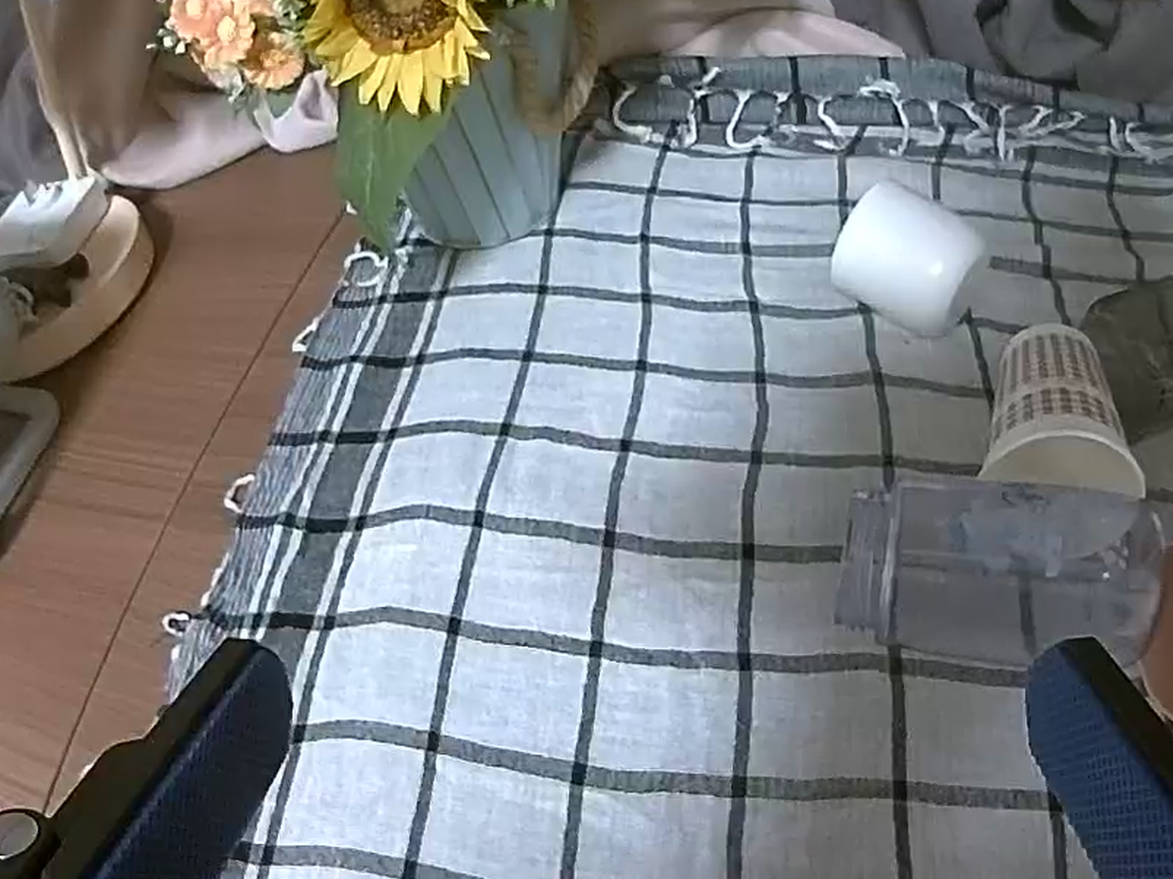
Operator: When adding a border on one side to centre the white cup located at (907, 262), which side gets the border, right or left?
1. right
2. left
Robot: 1. right
Operator: Which is nearer to bumping into the top border of the picture: the sunflower vase or the patterned paper cup located at (1058, 408)?
1. the patterned paper cup
2. the sunflower vase
Robot: 2. the sunflower vase
Operator: Which word wrongly describes where the white cup located at (907, 262) is relative to the sunflower vase, left or right?
1. right
2. left
Robot: 2. left
Operator: If the picture were gradually cropped from its right side, which of the sunflower vase or the patterned paper cup located at (1058, 408) would survive longer?
1. the sunflower vase
2. the patterned paper cup
Robot: 1. the sunflower vase
